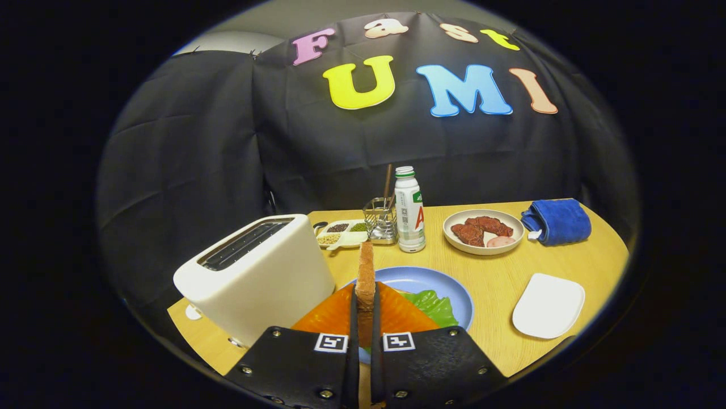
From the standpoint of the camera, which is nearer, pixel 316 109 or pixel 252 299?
pixel 252 299

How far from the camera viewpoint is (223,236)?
0.584 meters

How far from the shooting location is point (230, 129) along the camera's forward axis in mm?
594

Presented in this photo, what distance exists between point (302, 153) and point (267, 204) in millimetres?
355

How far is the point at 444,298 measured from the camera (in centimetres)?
20.0

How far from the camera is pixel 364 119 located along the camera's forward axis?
0.625 metres

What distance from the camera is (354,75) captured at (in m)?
0.572

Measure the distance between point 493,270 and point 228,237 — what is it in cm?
44.3

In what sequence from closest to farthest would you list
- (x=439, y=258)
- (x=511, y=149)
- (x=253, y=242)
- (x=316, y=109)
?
(x=253, y=242) < (x=439, y=258) < (x=511, y=149) < (x=316, y=109)

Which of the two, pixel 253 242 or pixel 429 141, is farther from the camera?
pixel 429 141

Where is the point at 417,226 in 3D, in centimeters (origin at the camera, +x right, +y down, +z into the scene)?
(9.8, 4.5, 35.6)

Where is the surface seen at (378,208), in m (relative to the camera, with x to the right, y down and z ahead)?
(0.025, 0.004, 0.467)

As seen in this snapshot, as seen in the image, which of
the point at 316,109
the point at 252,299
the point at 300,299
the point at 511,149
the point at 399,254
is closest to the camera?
the point at 252,299

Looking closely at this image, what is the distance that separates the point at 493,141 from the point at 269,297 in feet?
2.591

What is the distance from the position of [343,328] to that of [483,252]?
314 millimetres

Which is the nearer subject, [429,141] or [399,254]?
[399,254]

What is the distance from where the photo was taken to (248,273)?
12.7 centimetres

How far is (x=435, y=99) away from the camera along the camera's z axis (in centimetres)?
53.8

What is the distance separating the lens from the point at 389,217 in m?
0.415

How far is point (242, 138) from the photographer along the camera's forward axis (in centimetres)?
66.8

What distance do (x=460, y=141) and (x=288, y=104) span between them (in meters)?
0.759

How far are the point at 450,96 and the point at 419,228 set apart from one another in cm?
59.0

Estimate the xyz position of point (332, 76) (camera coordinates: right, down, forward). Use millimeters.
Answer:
(-159, -657, 591)
